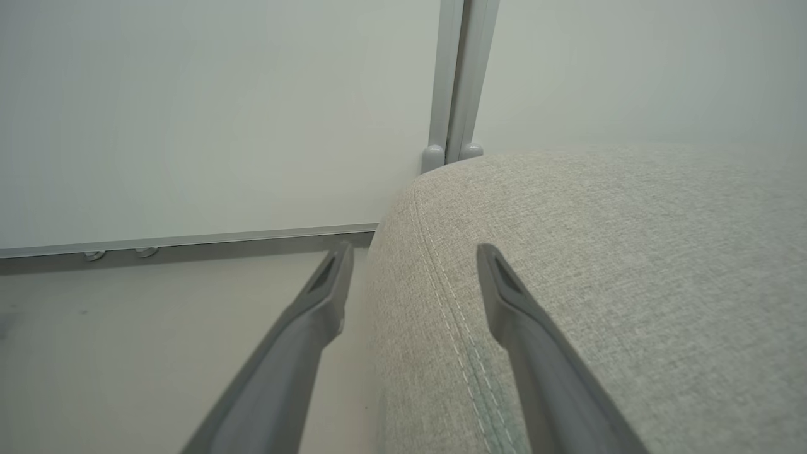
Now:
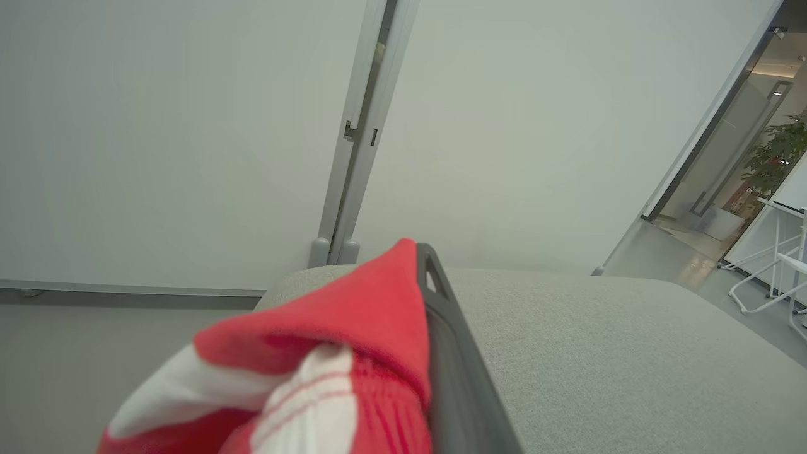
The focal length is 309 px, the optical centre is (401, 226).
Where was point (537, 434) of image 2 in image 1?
out of view
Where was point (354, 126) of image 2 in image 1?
out of view
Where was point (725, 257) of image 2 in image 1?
out of view
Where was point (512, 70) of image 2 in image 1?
out of view
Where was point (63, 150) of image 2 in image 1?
[115, 79]
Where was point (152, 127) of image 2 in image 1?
[201, 21]
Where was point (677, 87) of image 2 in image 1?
out of view
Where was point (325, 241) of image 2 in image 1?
[438, 149]
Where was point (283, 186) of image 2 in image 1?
[376, 77]
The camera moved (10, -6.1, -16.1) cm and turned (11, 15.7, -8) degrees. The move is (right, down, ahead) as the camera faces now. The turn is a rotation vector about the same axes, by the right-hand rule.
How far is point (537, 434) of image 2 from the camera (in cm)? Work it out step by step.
In image 1: out of view, so can't triangulate
Depth by eye ≈ 27.4 cm
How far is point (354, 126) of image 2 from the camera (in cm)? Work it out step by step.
In image 1: out of view, so can't triangulate
Depth by eye ≈ 61.0 cm
